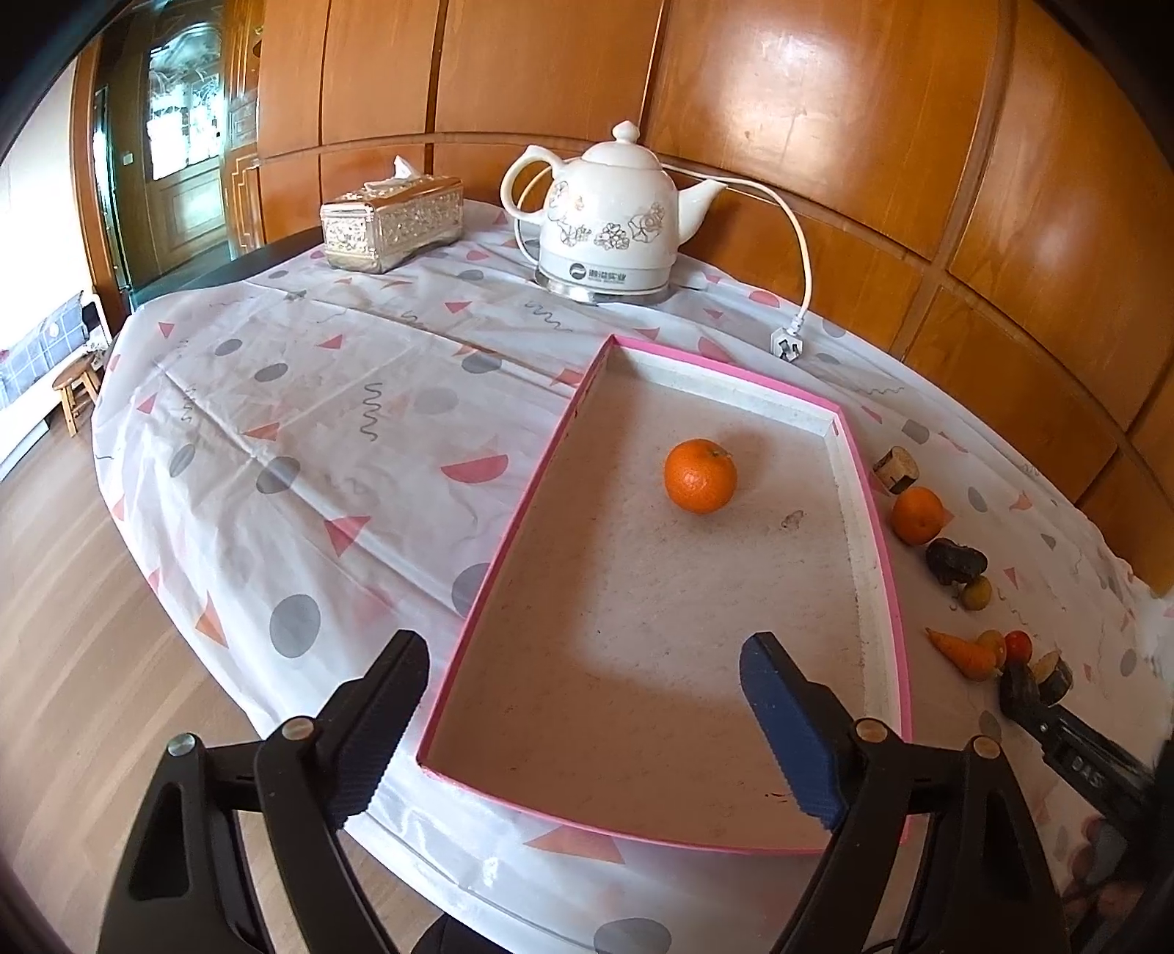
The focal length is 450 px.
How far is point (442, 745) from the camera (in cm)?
14.2
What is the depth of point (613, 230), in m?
0.368
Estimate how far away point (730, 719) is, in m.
0.168
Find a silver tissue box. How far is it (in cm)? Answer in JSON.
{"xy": [373, 227], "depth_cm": 40.7}
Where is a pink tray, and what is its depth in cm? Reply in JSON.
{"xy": [593, 704], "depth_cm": 16.8}
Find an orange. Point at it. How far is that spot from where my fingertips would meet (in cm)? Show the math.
Where the fingertips would meet: at (581, 629), depth ≈ 13.1 cm
Orange: at (698, 468), depth ≈ 22.0 cm
Forward = object depth - fingertip depth = 22.0 - 13.1 = 8.9 cm
Right of the fingertips ≈ 5.9 cm
Down from the fingertips ≈ -5.6 cm
Distance = sqrt(forward^2 + right^2 + down^2) = sqrt(8.9^2 + 5.9^2 + (-5.6)^2) = 12.1 cm
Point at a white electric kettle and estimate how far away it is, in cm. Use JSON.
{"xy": [613, 220], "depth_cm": 36.2}
